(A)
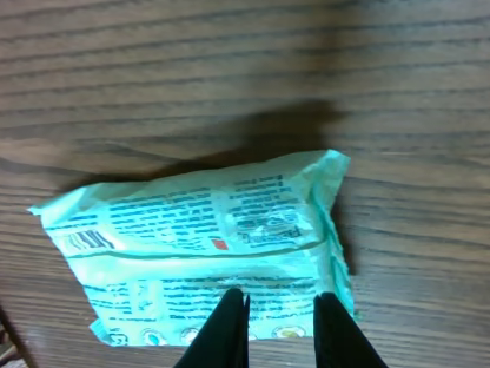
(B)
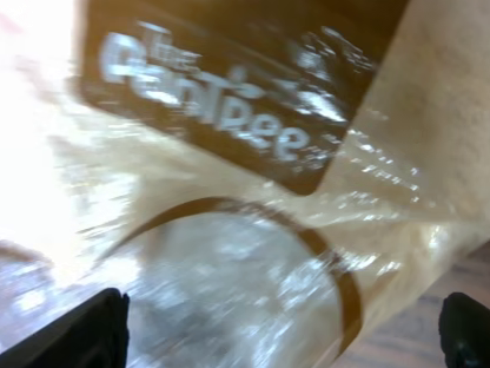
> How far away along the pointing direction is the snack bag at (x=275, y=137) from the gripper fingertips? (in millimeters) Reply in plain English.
Along the tool axis, the snack bag at (x=275, y=137) sits beyond the tool tip by 24 mm.
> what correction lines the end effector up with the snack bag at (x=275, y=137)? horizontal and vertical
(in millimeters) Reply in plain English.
The end effector points straight at the snack bag at (x=275, y=137) after shifting 5 mm left and 37 mm up.
